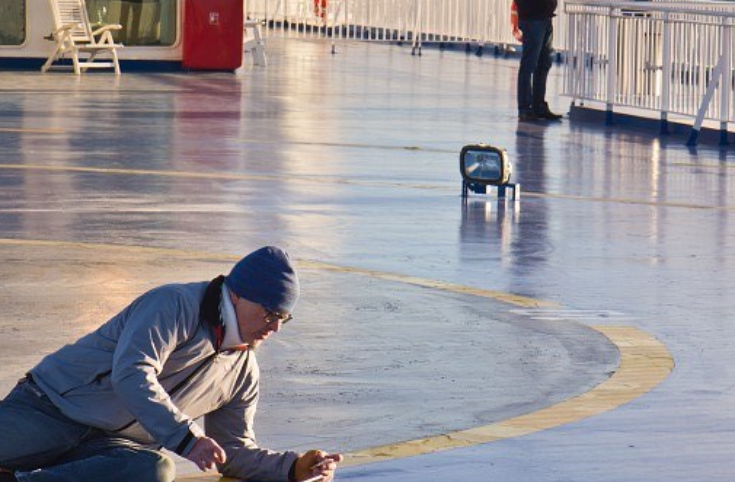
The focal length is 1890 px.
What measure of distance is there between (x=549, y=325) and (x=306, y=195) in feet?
17.4

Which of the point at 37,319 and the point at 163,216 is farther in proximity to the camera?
the point at 163,216

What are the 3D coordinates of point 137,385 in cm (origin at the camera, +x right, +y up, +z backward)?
(-69, -43, -571)

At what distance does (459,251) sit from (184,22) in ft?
58.9

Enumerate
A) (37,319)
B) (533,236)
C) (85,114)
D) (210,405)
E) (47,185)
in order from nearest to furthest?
1. (210,405)
2. (37,319)
3. (533,236)
4. (47,185)
5. (85,114)

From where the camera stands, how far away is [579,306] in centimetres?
976

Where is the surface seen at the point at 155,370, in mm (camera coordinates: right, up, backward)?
(-643, -391, -5750)

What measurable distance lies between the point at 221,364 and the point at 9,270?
4.80 meters

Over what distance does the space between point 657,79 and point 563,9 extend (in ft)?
10.3

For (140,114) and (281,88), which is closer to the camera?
(140,114)

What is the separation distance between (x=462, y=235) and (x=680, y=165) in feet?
18.7

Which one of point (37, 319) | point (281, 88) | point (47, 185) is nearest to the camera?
point (37, 319)

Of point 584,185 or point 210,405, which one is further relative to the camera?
point 584,185

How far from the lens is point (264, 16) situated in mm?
47664

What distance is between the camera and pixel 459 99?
81.5 ft

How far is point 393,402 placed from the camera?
742 centimetres

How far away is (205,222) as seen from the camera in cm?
1263

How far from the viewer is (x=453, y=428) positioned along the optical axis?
7.01 m

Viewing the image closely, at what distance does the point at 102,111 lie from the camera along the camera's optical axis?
21.8m

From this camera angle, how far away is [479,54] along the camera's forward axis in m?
35.5

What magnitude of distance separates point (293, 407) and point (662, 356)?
1.98 m

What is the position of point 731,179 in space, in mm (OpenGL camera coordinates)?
(3166, 530, -16331)

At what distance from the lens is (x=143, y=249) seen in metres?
11.3
